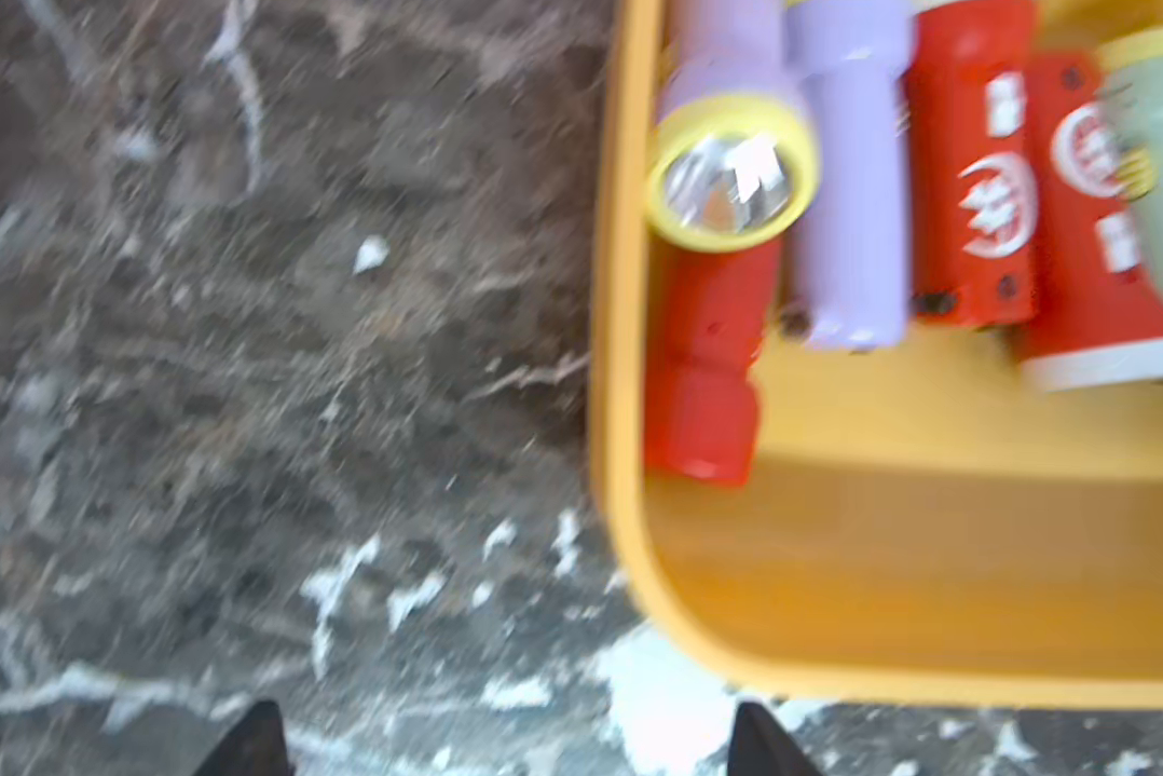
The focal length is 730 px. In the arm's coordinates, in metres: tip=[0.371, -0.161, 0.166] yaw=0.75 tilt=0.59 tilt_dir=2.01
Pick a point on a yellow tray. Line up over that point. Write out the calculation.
Yellow tray: at (1064, 669)
Spot straight below the gripper: (419, 525)
Error right in the picture ≈ 0.182 m
Error up in the picture ≈ -0.033 m
Picture right, in the arm's axes = (cos(yaw), sin(yaw)) = (cos(0.75), sin(0.75)) = (0.732, 0.682)
Picture up, in the arm's axes = (-sin(yaw), cos(yaw)) = (-0.682, 0.732)
Move = error right × picture right + error up × picture up = 0.182 × (0.732, 0.682) + (-0.033) × (-0.682, 0.732) = (0.156, 0.100) m
New position = tip + move = (0.371, -0.161) + (0.156, 0.100) = (0.527, -0.061) m
Distance to move = √(0.156² + 0.100²) = 0.185 m
Lined up before the move (within 0.02 m)? 0.185 ≥ 0.02, so no
